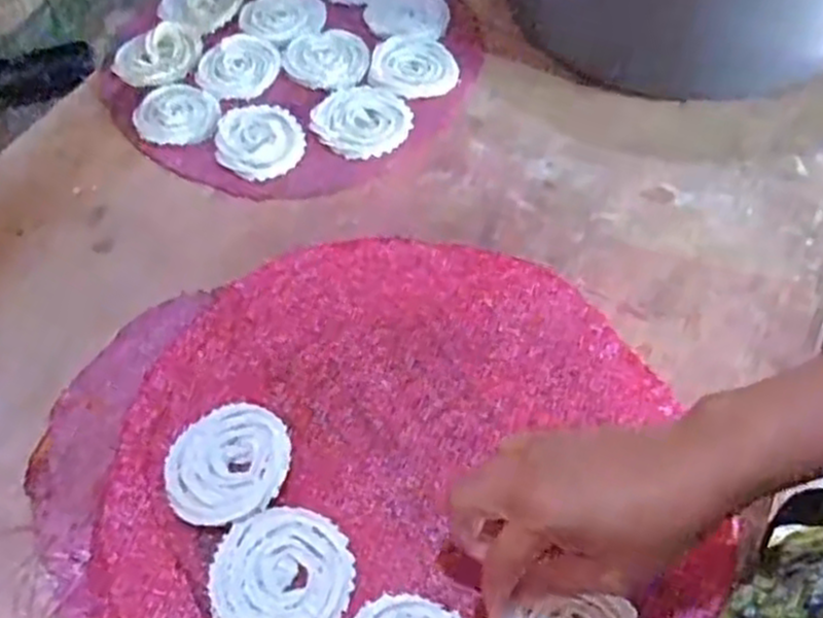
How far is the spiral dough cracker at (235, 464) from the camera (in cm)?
49.6
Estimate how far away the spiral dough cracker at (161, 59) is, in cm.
73.3
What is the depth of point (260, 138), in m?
0.657
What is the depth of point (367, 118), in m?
0.664
